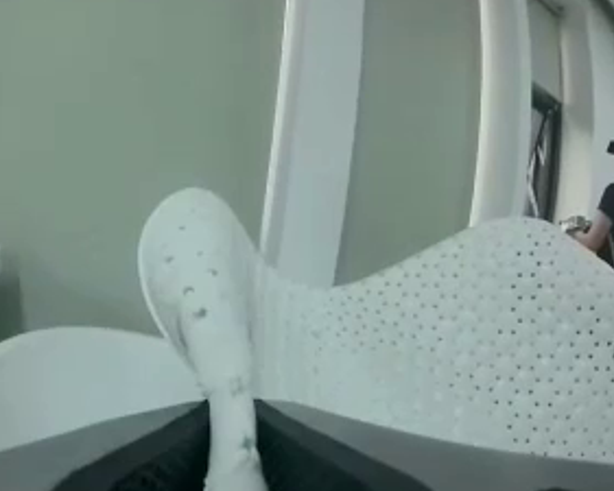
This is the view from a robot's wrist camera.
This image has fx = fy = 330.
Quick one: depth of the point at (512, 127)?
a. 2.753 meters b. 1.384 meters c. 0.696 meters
b. 1.384 meters
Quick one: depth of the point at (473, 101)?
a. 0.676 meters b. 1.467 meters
b. 1.467 meters
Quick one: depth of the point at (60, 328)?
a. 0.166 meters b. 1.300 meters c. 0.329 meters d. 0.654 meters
d. 0.654 meters
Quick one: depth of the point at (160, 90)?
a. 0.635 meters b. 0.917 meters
b. 0.917 meters
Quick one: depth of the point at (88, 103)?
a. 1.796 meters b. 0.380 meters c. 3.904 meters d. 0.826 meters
d. 0.826 meters
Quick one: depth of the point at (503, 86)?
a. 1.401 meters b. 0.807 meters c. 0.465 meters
a. 1.401 meters
